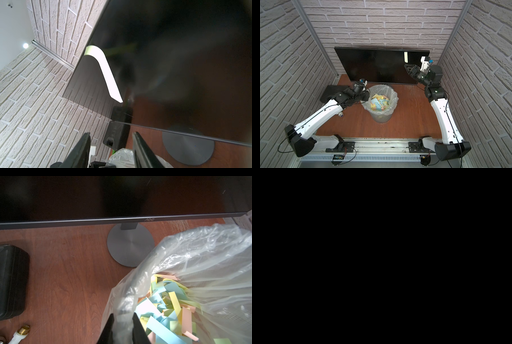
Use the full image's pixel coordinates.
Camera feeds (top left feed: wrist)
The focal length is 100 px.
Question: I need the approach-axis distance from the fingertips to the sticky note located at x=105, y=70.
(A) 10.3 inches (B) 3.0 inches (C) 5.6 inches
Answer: B

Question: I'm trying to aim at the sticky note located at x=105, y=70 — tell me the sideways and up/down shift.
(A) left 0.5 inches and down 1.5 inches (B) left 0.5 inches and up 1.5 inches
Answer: B

